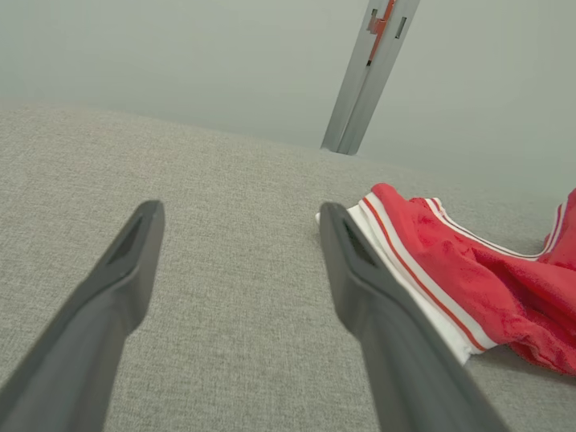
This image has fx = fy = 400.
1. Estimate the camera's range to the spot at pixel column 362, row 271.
8.5 cm
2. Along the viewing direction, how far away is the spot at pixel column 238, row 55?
67.4 cm
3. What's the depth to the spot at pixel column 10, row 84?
66.7 cm
